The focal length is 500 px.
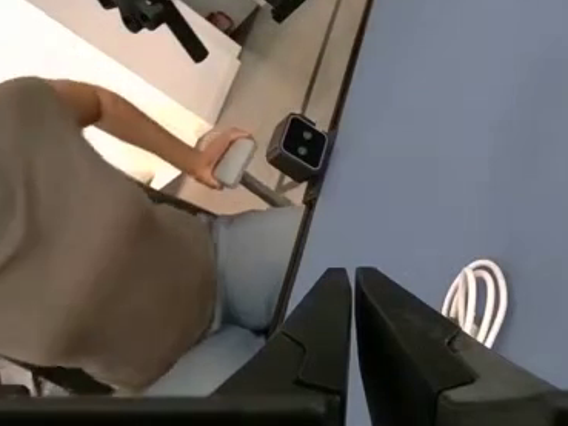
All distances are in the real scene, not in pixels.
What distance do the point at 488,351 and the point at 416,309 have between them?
1.6 cm

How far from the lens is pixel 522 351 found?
0.200 m

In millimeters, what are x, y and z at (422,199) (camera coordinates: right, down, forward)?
(82, -8, 291)

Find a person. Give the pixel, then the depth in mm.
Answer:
[6,243], 552 mm

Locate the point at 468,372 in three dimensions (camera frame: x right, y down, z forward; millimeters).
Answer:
(23, 20, 62)

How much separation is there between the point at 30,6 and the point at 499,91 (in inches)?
127.67

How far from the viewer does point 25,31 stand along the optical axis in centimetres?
287.5

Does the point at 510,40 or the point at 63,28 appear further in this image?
the point at 63,28

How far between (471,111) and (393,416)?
0.248 m

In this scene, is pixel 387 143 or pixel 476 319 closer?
pixel 476 319

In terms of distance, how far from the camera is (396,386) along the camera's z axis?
73mm

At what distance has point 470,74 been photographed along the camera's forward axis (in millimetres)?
302

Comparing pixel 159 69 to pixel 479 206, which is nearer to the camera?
pixel 479 206

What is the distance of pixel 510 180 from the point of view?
24.2 cm

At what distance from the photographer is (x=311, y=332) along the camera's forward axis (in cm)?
7.4

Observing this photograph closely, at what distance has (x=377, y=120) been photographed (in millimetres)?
368

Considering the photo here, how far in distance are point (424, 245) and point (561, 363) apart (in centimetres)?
10.2

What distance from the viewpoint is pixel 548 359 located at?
190 mm
